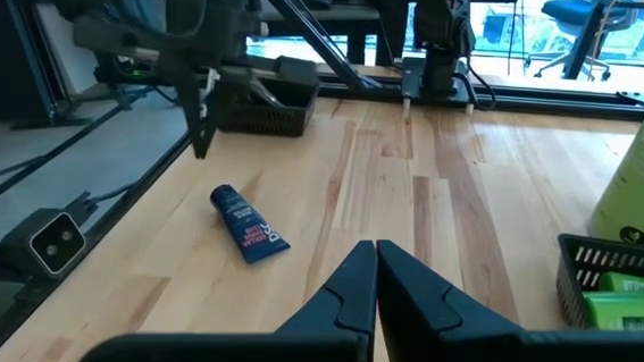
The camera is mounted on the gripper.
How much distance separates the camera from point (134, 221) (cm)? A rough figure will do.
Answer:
41 cm.
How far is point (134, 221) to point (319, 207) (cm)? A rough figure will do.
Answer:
My estimate is 20 cm.
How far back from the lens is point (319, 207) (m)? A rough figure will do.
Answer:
Close to 0.42 m.
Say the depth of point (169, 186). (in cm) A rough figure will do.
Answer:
Around 46 cm.
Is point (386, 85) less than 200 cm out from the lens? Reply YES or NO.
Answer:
YES
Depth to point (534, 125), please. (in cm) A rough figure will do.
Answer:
About 58 cm.
